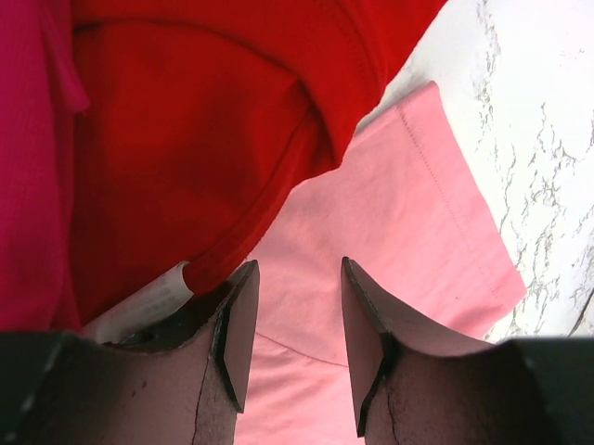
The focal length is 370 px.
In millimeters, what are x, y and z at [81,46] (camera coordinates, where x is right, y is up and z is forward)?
(-43, 35, 70)

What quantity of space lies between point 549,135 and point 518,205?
49 millimetres

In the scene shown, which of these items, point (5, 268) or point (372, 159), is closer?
point (5, 268)

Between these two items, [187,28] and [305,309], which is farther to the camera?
[305,309]

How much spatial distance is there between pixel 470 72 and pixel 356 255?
0.403 feet

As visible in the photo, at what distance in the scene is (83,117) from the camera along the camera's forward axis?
69 mm

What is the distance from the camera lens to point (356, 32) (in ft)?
0.316

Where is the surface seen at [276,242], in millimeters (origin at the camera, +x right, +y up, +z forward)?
(-14, -10, 195)

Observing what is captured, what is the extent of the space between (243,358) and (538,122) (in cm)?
23.1

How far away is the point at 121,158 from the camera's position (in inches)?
2.88

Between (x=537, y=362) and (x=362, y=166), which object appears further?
(x=362, y=166)

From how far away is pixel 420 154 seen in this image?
0.684 ft

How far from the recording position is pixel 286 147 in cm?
10.4

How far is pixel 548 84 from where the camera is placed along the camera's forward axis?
224mm

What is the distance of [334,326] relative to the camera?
0.219m

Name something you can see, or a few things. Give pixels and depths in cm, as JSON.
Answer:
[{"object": "red shirt", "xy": [204, 120], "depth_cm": 8.2}]

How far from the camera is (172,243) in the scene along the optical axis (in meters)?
0.085

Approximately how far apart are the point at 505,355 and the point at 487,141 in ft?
0.709
